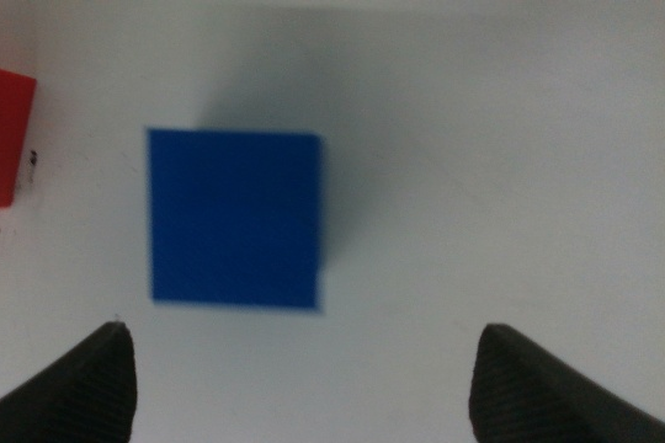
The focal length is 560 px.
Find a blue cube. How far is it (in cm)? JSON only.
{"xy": [234, 179], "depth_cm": 16.1}
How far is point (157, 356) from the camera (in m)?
0.218
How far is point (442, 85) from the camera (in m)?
0.203
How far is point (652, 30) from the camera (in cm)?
19.7
